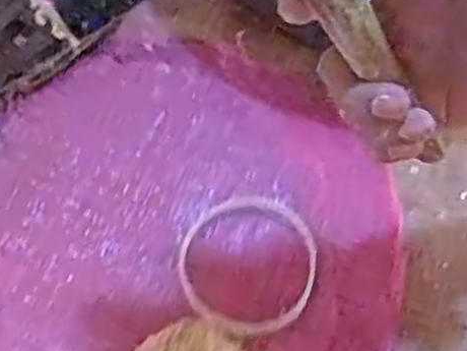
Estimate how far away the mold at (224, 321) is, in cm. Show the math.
Endpoints: (175, 267), (317, 267)
Real span ≈ 9.4 cm
Apparent span = 317 − 175 = 142 px
Focal length ≈ 800 px
Distance from the camera = focal length × real span / apparent span = 800 × 9.4 / 142 = 53.0 cm
